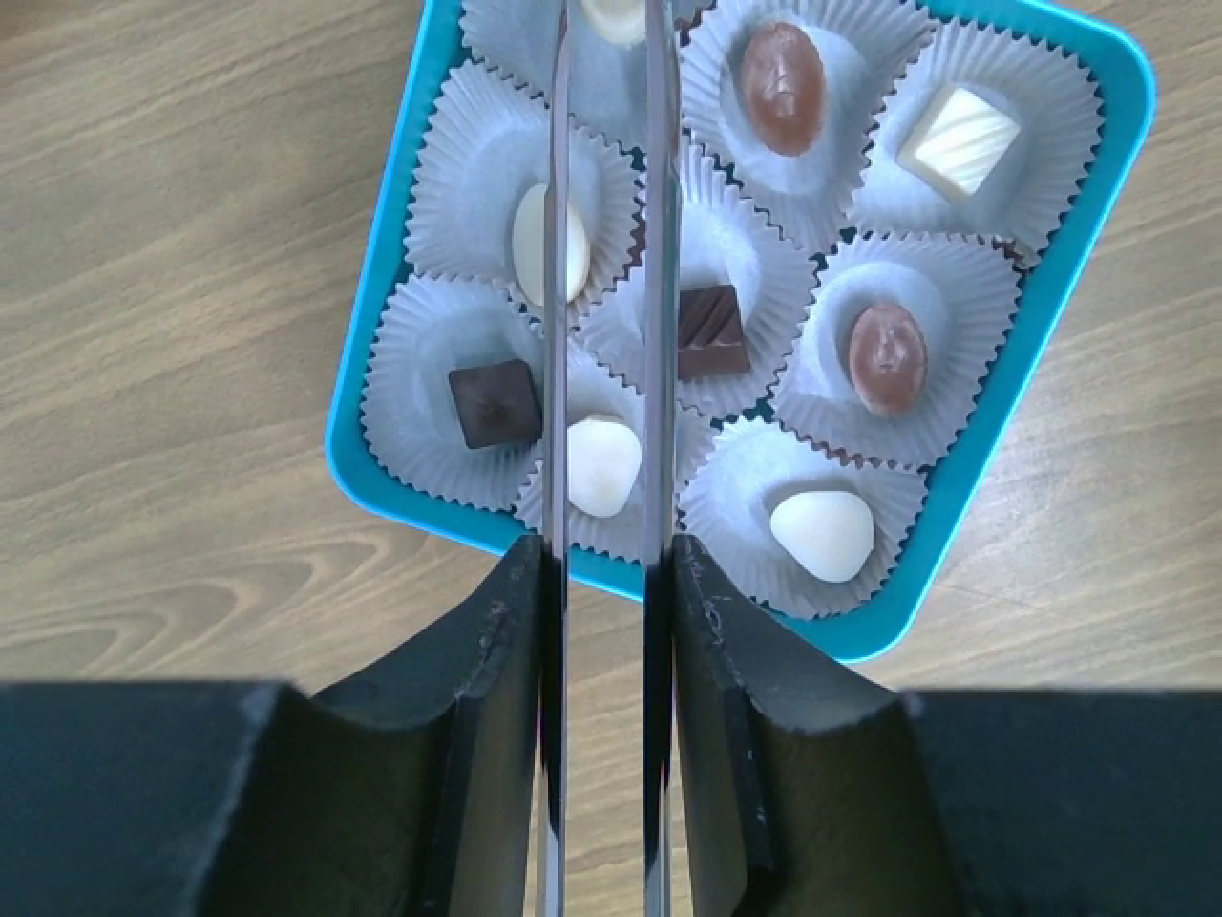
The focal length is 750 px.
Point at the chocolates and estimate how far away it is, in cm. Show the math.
Position in the image: (711, 331)
Opposite edges: (700, 288), (715, 375)
Apparent size = √((715 - 700)² + (375 - 288)²) = 88 px
Actual size ≈ 2.8 cm
Distance = focal length × actual size / apparent size = 750 × 2.8 / 88 = 23.9 cm
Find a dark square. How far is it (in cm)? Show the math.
Position in the image: (493, 402)
Opposite edges: (490, 365), (504, 446)
Apparent size = √((504 - 490)² + (446 - 365)²) = 82 px
Actual size ≈ 2.7 cm
Distance = focal length × actual size / apparent size = 750 × 2.7 / 82 = 24.7 cm
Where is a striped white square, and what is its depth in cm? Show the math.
Position in the image: (959, 140)
Opposite edges: (922, 117), (991, 167)
Apparent size = √((991 - 922)² + (167 - 117)²) = 85 px
Actual size ≈ 2.6 cm
Distance = focal length × actual size / apparent size = 750 × 2.6 / 85 = 22.9 cm
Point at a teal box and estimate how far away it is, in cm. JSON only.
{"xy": [348, 461], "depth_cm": 22.7}
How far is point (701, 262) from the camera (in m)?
0.240
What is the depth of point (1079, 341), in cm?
25.3
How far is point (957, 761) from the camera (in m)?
0.033
